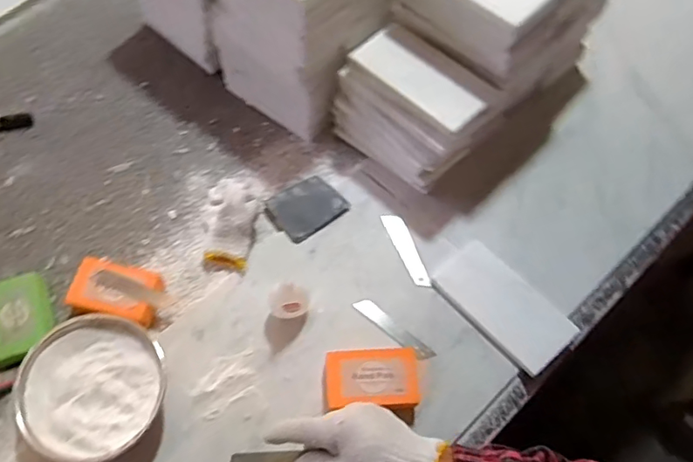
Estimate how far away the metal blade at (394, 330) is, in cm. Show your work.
Endpoints: (358, 301), (429, 358)
Actual size ~ 10.1 cm
Size in pixels = sqrt((429 - 358)**2 + (358 - 301)**2) = 91 px
Focal length ~ 530 px
Depth = focal length * actual size / size in pixels = 530 * 10.1 / 91 = 58.8 cm
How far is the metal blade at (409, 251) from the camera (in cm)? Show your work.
Endpoints: (389, 214), (427, 287)
Actual size ~ 9.6 cm
Size in pixels = sqrt((427 - 389)**2 + (287 - 214)**2) = 82 px
Depth = focal length * actual size / size in pixels = 530 * 9.6 / 82 = 62.0 cm
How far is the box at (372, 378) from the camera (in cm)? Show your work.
Endpoints: (323, 380), (419, 377)
Actual size ~ 9.9 cm
Size in pixels = sqrt((419 - 323)**2 + (380 - 377)**2) = 96 px
Depth = focal length * actual size / size in pixels = 530 * 9.9 / 96 = 54.7 cm
